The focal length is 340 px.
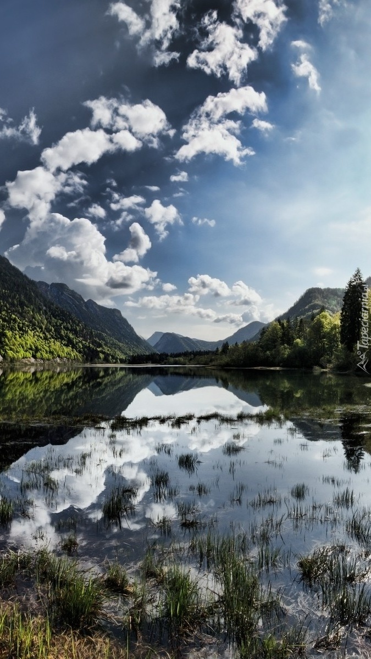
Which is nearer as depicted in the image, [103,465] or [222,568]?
[222,568]

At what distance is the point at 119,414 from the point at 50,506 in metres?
27.7

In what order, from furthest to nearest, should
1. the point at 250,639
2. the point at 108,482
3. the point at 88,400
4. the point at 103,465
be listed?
1. the point at 88,400
2. the point at 103,465
3. the point at 108,482
4. the point at 250,639

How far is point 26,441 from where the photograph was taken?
25.8 metres

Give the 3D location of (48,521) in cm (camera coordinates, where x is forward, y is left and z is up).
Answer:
(1234, 495, -697)

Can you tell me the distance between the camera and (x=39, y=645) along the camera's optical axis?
6.06 metres

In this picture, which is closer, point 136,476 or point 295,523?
point 295,523

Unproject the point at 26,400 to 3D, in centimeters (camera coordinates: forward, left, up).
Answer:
(5028, 2351, -1042)

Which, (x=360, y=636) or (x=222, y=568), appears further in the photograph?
(x=222, y=568)

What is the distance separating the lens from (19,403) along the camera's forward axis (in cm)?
4644

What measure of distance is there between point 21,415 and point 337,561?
3491 cm

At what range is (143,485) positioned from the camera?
16.5 m

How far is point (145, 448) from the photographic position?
80.0 feet

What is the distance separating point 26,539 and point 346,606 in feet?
30.8

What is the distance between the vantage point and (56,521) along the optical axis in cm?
1233

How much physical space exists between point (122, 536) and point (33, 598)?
3.65 metres

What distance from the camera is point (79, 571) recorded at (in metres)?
9.03

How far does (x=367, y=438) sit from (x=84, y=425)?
81.0ft

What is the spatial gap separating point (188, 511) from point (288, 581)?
5.35 meters

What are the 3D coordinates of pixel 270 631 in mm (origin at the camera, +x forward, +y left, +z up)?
(6895, -1712, -6109)

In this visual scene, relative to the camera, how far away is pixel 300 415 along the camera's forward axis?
121ft

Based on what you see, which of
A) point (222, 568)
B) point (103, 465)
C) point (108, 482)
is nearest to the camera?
point (222, 568)

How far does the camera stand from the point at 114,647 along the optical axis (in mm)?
6500
